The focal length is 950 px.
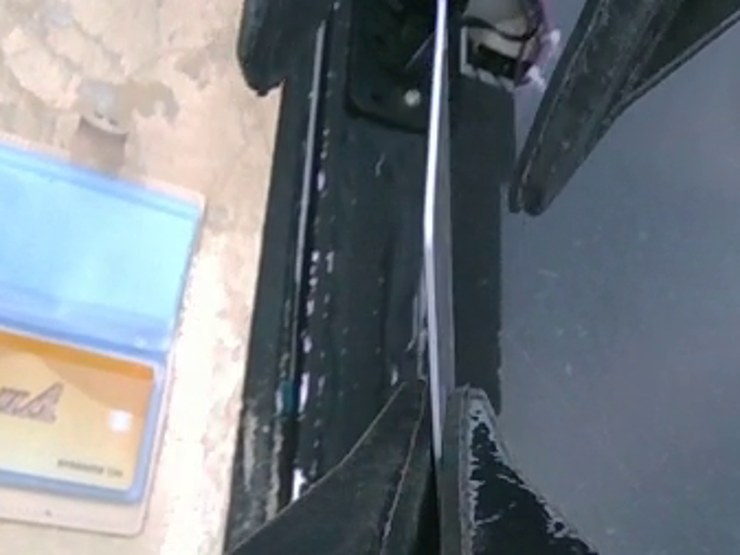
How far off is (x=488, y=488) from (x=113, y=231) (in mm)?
364

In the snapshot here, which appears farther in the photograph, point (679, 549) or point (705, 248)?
point (705, 248)

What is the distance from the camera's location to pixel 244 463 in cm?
43.5

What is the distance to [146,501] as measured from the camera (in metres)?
0.410

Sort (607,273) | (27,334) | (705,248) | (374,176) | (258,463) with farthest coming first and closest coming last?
(705,248), (607,273), (374,176), (258,463), (27,334)

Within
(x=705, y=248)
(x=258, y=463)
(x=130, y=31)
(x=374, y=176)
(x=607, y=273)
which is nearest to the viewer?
(x=258, y=463)

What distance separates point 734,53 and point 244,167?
1.442 ft

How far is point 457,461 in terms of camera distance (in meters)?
0.106

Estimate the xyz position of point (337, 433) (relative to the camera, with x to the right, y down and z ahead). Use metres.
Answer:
(-0.014, 0.074, 0.457)

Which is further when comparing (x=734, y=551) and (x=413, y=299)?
(x=734, y=551)

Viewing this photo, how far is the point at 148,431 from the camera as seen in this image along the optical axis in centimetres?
41.9

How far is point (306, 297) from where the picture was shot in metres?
0.477

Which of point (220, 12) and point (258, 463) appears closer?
point (258, 463)

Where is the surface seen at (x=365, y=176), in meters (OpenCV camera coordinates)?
(-0.001, -0.055, 0.514)

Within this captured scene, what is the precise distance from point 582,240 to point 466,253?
9.1 cm

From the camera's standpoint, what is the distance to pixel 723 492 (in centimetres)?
55.5

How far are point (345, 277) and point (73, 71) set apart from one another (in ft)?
0.530

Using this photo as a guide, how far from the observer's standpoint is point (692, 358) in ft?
1.907

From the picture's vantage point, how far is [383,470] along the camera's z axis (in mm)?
104

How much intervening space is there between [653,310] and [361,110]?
0.726ft

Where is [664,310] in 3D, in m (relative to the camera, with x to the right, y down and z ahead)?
(0.187, 0.021, 0.582)

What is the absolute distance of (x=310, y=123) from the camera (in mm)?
513

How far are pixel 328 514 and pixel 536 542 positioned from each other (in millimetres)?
21
